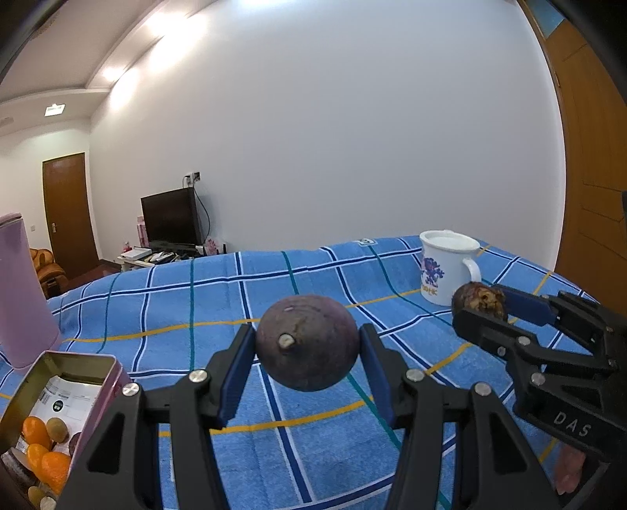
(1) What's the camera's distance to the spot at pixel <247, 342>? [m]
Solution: Roughly 0.102 m from the viewpoint.
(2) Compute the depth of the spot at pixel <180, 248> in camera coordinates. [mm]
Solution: Maybe 1734 mm.
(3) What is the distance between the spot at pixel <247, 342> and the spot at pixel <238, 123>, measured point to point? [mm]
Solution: About 1655 mm apart.
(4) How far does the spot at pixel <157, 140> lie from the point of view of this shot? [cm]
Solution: Looks like 167.4 cm.
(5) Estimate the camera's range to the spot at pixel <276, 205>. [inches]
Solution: About 57.2 in from the camera.
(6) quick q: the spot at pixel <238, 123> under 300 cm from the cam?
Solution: yes
